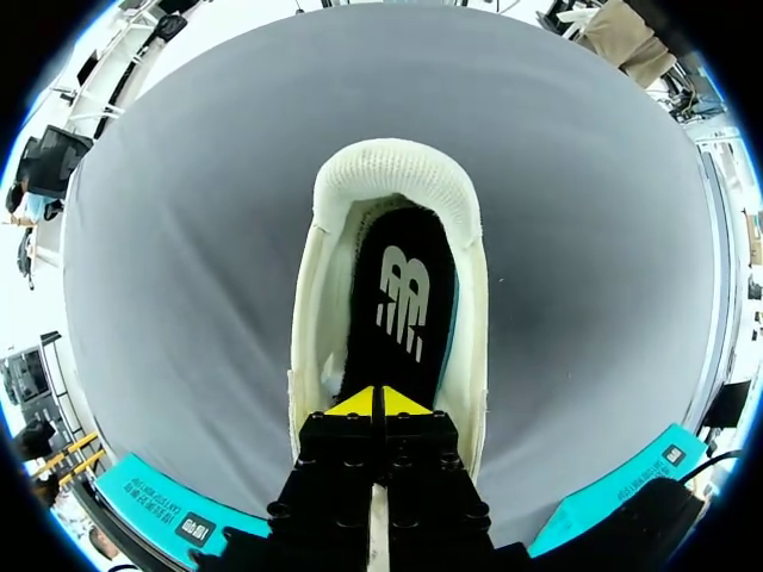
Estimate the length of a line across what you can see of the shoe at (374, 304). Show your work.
Real size ≈ 7.8 cm
Opposite edges: (295, 301), (486, 310)
Size in pixels = √((486 − 295)² + (310 − 301)²) = 191 px
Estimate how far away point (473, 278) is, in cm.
9.3
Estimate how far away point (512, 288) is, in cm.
16.7
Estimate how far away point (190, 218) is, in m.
0.175
